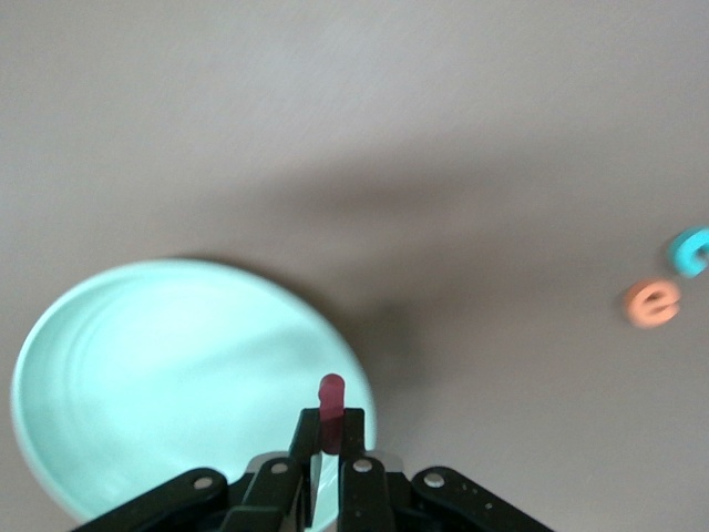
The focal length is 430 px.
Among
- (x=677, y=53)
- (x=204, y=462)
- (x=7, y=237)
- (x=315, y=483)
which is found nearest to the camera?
(x=315, y=483)

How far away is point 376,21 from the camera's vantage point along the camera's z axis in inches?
7.75

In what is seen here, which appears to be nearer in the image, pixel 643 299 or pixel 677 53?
pixel 677 53

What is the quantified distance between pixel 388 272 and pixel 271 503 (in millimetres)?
151

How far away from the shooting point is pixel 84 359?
242 millimetres

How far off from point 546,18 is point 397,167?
3.76 inches

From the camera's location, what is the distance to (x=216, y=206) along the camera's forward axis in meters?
0.22

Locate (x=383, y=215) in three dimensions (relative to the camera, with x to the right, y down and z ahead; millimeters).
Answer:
(14, -29, 225)

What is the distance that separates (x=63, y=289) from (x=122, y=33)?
13.9 centimetres

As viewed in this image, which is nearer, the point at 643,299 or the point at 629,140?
the point at 629,140

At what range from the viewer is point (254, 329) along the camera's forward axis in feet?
0.78

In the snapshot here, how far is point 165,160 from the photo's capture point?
216 millimetres

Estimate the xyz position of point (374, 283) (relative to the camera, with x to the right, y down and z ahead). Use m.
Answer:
(0.009, 0.007, 0.237)

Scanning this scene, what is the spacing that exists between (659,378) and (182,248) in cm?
28.8

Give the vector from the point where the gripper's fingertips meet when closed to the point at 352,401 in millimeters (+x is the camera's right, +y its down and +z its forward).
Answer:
(8, 9, 69)

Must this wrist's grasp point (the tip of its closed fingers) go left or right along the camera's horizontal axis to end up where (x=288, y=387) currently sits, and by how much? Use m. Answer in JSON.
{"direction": "left", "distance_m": 0.030}

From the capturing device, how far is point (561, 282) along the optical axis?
0.24 m

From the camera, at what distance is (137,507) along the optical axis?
99 mm

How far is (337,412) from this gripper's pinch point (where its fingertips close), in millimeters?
17

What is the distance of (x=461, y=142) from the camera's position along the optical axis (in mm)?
214

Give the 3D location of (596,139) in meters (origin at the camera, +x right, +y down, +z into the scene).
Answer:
(0.119, -0.066, 0.213)

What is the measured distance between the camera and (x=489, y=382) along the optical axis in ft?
0.84

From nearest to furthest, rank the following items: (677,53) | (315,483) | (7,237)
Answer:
(315,483), (677,53), (7,237)

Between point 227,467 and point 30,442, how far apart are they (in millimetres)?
109

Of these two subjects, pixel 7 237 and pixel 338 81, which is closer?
pixel 338 81

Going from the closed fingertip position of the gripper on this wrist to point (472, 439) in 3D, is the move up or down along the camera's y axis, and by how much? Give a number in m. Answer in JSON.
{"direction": "down", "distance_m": 0.044}

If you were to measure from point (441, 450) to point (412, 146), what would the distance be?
188 millimetres
